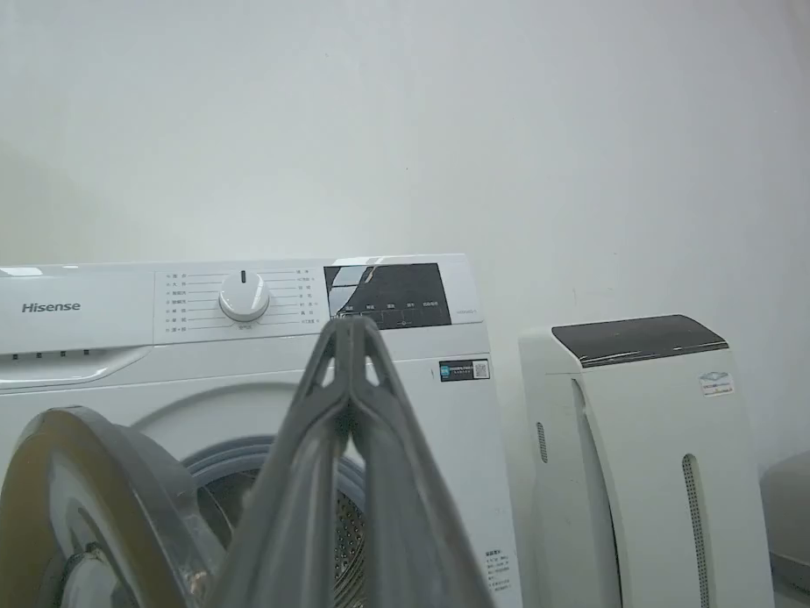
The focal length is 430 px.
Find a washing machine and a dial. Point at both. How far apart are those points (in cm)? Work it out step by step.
Washing machine: at (55, 330), depth ≈ 43.7 cm
Dial: at (243, 296), depth ≈ 47.2 cm
Difference across the image ≈ 18.9 cm
Depth difference = 47.2 - 43.7 = 3.5 cm
Total distance = √(difference across the image² + depth difference²) = √(18.9² + 3.5²) = 19.2 cm
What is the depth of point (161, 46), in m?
0.979
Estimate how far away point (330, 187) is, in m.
1.010
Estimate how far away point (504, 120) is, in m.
1.102
